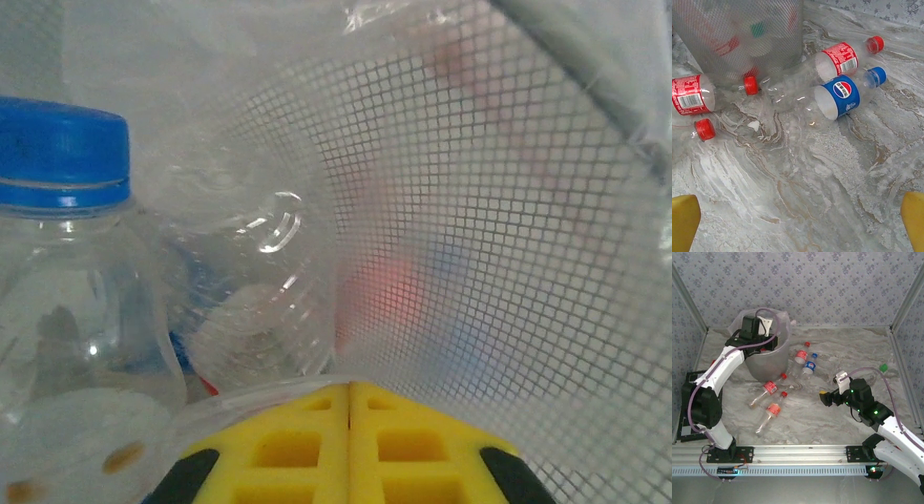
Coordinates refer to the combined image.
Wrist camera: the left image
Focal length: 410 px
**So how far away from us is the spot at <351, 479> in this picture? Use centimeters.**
5.6 centimeters

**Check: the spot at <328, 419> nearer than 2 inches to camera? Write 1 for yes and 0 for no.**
0

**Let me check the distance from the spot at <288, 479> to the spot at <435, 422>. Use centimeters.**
2.7 centimeters

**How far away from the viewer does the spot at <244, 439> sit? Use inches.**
2.6 inches

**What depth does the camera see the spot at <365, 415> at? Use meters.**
0.074 meters

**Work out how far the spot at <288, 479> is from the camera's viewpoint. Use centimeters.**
5.7 centimeters

